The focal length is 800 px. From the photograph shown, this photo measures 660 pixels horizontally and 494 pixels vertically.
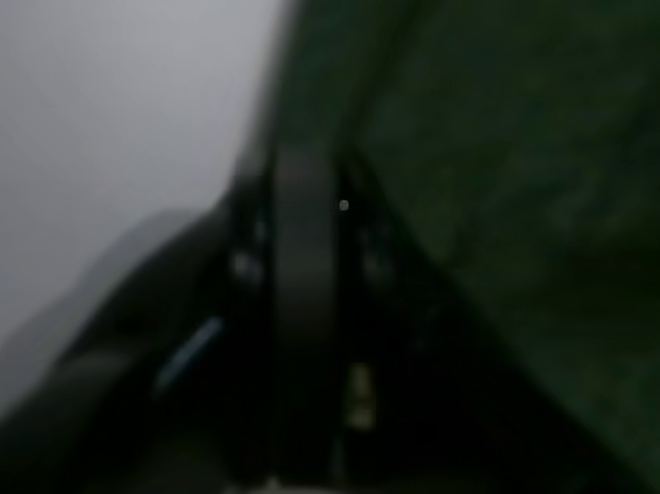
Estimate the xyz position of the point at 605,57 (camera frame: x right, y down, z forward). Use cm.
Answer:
(4.9, -3.4, 14.4)

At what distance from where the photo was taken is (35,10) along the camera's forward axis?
0.474 feet

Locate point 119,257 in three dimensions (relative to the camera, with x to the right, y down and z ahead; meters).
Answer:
(-0.039, 0.002, 0.144)

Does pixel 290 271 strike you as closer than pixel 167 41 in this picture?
Yes

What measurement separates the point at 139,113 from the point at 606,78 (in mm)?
84

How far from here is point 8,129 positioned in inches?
5.70

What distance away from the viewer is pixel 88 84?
0.144 m

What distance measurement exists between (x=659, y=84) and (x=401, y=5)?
0.157 feet

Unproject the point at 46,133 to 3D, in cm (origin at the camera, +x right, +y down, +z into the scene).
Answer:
(-5.3, -2.1, 14.5)

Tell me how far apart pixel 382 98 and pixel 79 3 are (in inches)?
2.30

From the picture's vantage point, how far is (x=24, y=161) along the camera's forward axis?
5.70 inches

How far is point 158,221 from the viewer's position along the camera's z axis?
0.472 feet

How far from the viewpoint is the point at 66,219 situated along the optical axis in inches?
5.70

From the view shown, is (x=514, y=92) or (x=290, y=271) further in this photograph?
(x=514, y=92)

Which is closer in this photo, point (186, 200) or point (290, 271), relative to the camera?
point (290, 271)

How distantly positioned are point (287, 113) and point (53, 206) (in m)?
0.047

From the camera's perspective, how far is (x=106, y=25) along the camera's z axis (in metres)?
0.144

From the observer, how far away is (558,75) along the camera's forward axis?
0.470 ft

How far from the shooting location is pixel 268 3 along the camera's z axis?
0.468ft

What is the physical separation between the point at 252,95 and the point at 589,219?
0.063m
